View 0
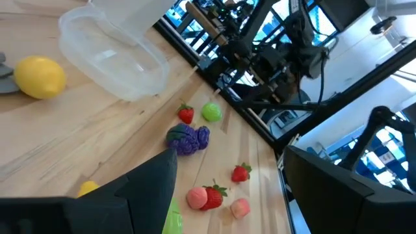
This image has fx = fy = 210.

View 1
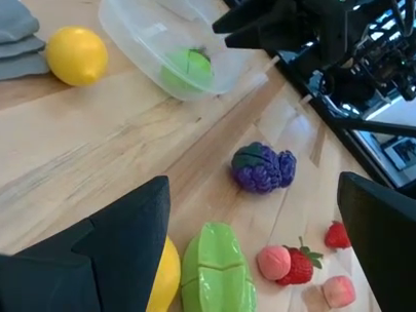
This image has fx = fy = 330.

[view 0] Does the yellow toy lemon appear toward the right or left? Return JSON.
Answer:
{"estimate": "left"}
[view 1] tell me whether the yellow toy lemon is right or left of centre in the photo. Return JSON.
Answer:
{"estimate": "left"}
